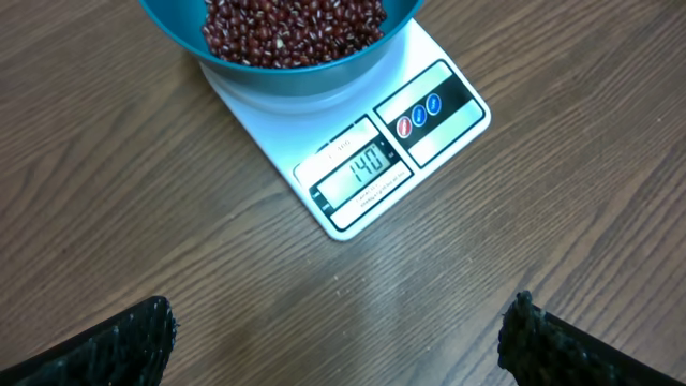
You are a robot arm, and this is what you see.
Guess how far the scale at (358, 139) is from the lens.
Answer: ~24.7 centimeters
What's the approach distance from the fingertips to the blue bowl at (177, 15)?
Answer: ~15.8 centimeters
For alignment with the scale, what lateral step should the arm take?
Answer: 1.0 centimeters right
Relative to the gripper, is the blue bowl on the left? Reply YES or NO.
Answer: YES
Please tell me how far I should go up or down in the tool frame to center on the blue bowl.
Answer: 7.7 centimeters up
